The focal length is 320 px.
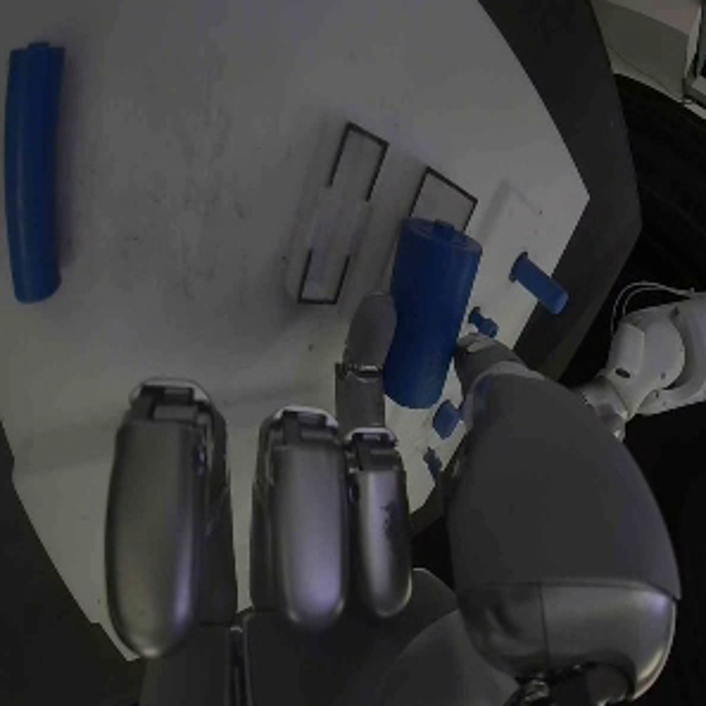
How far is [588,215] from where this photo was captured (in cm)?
26.5

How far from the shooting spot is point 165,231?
9.9 cm

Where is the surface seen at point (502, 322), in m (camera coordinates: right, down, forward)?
(0.128, -0.023, 0.256)

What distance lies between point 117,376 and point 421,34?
16.1 centimetres

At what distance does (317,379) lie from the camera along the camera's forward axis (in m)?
0.172

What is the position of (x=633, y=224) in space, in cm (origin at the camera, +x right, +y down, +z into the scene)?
(44.7, -18.4, 38.0)

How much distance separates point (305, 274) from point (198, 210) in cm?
4.4

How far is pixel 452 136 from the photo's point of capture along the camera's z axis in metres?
0.140

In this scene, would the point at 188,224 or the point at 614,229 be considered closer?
the point at 188,224

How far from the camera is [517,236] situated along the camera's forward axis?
20.0cm

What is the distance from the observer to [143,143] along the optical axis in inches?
3.21

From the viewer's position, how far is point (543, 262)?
248 millimetres

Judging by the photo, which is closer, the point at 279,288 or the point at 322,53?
the point at 322,53

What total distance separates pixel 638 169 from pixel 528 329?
1.107m

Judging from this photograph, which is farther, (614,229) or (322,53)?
(614,229)

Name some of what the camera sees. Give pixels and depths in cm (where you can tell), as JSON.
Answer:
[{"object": "blue bar", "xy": [34, 165]}, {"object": "slotted fixture", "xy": [331, 236], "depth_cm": 12.1}]

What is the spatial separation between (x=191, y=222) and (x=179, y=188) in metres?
0.010

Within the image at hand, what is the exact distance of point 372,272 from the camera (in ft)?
0.451
